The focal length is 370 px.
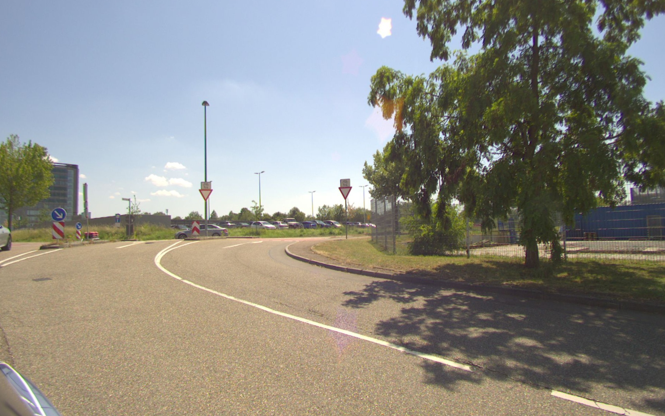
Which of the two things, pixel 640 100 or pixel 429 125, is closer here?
pixel 640 100

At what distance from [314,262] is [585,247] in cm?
713

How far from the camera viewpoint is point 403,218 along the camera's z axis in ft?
43.5

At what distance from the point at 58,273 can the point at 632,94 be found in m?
13.0

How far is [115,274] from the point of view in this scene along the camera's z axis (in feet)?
29.7

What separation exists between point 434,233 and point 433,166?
12.5 ft

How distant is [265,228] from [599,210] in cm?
4065

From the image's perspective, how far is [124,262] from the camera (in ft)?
37.7

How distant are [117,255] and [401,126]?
11262 mm

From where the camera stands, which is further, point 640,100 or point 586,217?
point 586,217

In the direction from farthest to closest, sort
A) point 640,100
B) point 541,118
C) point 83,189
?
point 83,189, point 541,118, point 640,100

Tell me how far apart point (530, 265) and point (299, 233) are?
37.3 m

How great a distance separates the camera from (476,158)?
836 centimetres

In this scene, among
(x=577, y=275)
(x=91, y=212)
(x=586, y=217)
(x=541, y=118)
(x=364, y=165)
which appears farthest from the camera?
(x=364, y=165)

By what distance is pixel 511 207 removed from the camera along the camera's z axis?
7.44 meters

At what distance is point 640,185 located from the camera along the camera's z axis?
8.65m

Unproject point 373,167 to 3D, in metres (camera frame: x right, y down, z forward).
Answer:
(3.52, -3.32, 31.50)

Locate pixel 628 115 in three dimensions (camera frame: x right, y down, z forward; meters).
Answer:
(5.25, -1.60, 6.70)

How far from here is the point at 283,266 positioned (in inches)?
420

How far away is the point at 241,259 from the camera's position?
40.7 feet

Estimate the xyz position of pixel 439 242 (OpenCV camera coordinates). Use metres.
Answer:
(3.43, 1.09, 11.92)

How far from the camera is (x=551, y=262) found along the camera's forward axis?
8583 mm

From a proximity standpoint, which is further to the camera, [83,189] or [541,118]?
[83,189]
